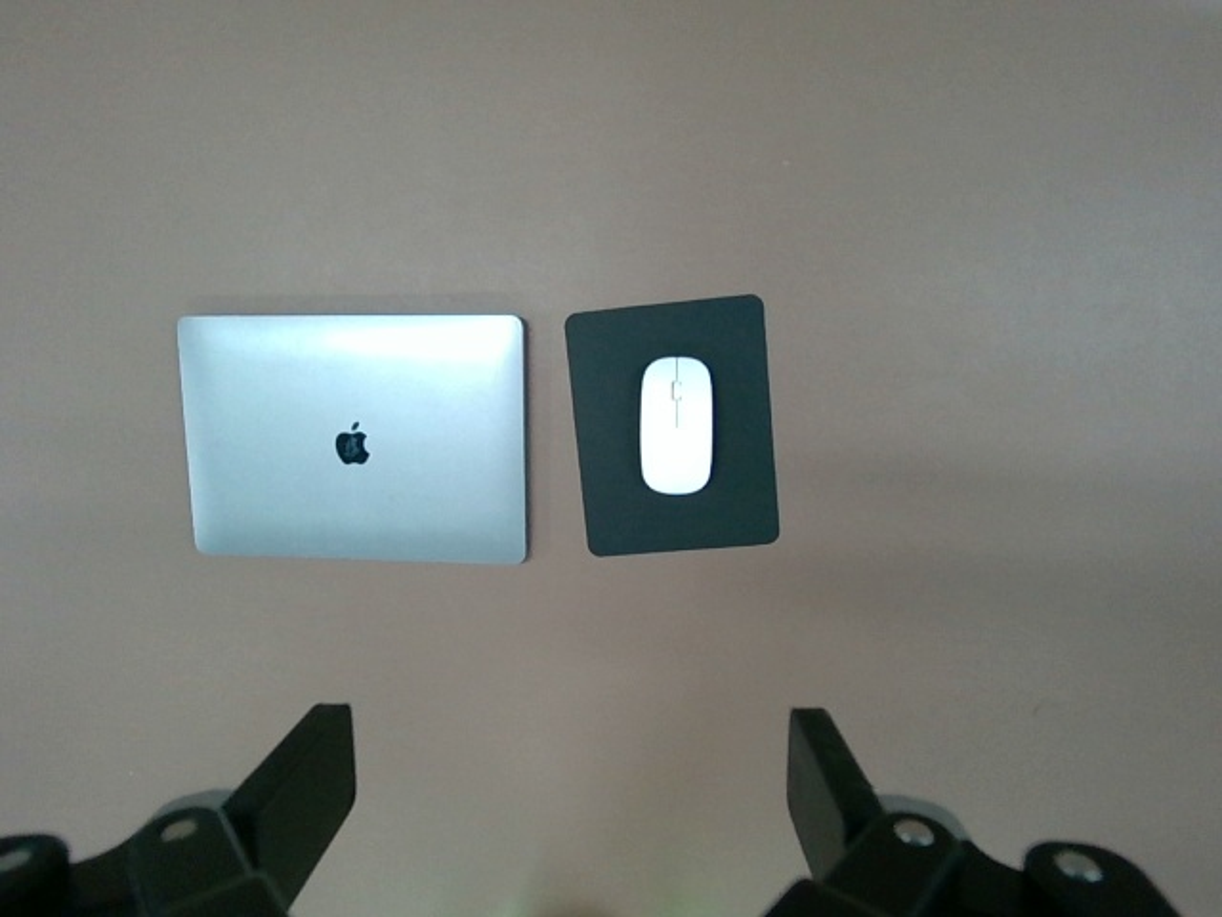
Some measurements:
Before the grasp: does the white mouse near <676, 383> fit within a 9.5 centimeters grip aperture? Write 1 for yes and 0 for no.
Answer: 1
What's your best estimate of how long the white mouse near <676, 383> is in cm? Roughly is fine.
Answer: approximately 11 centimeters
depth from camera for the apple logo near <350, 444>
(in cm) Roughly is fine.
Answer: approximately 64 centimeters
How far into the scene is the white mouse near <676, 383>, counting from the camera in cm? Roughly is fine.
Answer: approximately 60 centimeters
